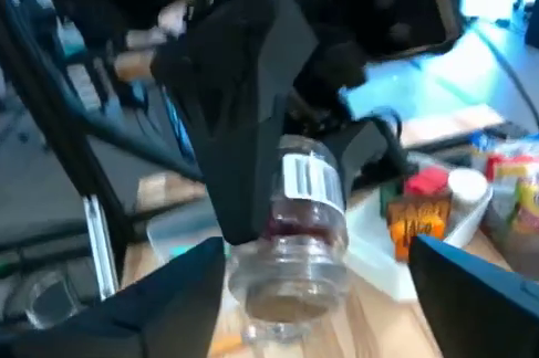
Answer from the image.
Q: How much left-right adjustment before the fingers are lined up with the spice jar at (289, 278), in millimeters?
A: left by 11 mm
